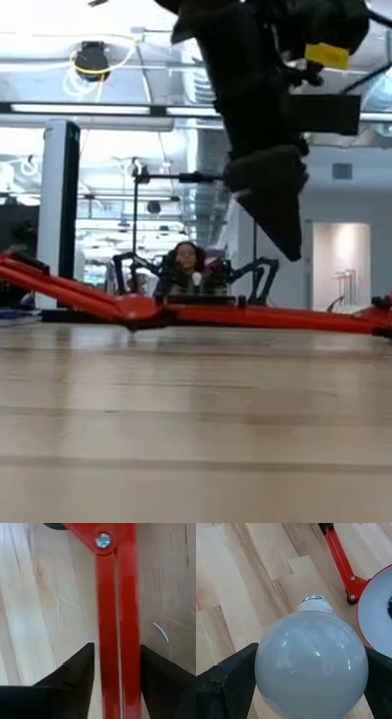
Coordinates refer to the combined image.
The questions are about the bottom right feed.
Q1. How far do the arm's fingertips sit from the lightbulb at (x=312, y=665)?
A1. 0.033m.

